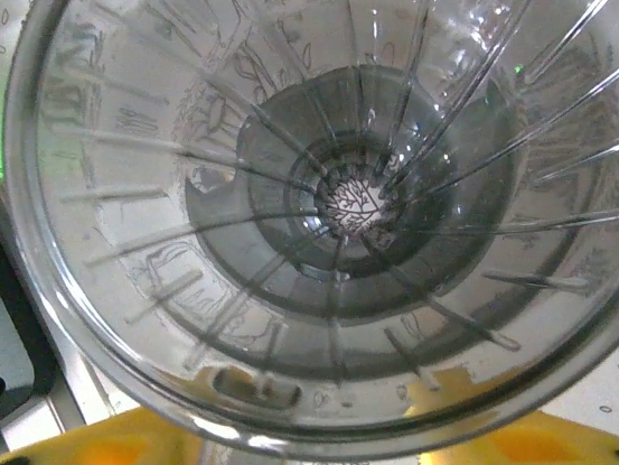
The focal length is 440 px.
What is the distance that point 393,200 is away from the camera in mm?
139

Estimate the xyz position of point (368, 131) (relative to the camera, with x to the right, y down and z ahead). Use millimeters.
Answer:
(19, -32, 138)

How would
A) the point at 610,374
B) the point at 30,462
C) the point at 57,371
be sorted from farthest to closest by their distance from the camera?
the point at 57,371 > the point at 610,374 > the point at 30,462

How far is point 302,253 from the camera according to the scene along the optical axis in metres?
0.13

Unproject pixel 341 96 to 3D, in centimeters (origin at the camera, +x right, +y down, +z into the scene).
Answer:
(1.0, -4.2, 13.6)

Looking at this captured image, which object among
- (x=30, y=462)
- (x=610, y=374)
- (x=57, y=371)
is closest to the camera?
(x=30, y=462)

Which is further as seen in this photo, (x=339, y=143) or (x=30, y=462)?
(x=339, y=143)

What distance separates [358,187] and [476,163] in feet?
0.12

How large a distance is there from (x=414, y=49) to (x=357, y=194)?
46mm

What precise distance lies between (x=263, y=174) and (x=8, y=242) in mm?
106

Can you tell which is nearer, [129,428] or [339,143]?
[129,428]

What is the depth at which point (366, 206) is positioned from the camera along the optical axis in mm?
142

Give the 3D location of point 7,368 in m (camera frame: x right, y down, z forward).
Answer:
(-0.103, 0.046, 0.147)

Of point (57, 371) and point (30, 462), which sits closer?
point (30, 462)

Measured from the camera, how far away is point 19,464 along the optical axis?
0.202ft

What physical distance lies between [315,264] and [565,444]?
0.265 ft

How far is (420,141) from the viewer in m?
0.14

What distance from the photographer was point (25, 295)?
159mm

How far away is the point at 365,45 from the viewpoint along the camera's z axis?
12.9 cm

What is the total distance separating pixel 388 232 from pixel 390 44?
0.06 meters

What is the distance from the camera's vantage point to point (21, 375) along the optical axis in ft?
0.48

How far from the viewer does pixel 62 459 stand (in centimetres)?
6.3

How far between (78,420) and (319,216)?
108 millimetres
